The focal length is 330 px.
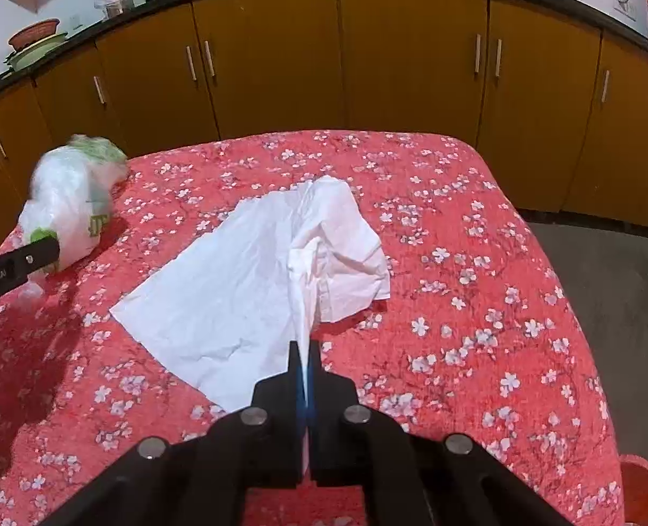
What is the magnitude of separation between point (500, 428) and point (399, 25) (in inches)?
33.52

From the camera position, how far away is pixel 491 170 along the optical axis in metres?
0.889

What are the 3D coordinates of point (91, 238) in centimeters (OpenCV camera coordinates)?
(-17.1, -1.9, 19.7)

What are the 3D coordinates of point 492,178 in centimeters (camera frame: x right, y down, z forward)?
(15.7, -7.8, 26.8)

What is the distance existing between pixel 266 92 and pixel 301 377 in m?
0.885

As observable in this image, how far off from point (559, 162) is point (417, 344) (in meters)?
1.033

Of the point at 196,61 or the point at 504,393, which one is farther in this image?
the point at 196,61

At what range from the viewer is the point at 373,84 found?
76.5 centimetres

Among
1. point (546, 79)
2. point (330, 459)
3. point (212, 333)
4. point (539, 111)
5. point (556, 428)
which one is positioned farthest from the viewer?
point (539, 111)

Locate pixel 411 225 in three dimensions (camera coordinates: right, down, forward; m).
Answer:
(0.060, -0.026, 0.218)

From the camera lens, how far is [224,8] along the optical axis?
0.634 metres

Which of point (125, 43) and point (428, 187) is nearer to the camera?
point (428, 187)

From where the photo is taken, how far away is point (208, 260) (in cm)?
20.2

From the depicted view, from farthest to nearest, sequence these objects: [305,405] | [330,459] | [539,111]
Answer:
[539,111] > [305,405] > [330,459]

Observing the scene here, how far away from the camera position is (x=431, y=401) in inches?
5.17

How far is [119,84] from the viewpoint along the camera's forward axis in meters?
0.782

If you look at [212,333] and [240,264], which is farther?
[240,264]

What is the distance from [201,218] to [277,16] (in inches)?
28.42

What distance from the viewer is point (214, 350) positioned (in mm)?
155

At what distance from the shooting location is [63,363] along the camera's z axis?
0.147m

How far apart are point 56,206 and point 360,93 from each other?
2.621 feet

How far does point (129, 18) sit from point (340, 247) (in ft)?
3.379

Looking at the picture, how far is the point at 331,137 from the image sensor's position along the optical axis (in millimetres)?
317
